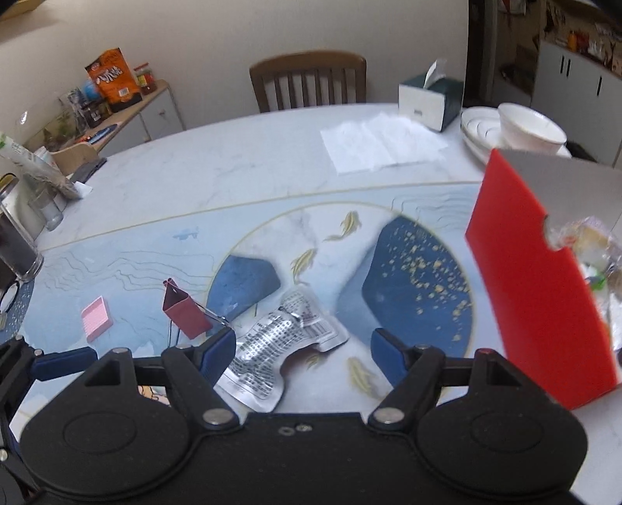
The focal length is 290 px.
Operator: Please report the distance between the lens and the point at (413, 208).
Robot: 31.0cm
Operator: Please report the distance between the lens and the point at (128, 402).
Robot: 5.5cm
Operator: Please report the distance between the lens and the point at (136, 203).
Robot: 39.9cm
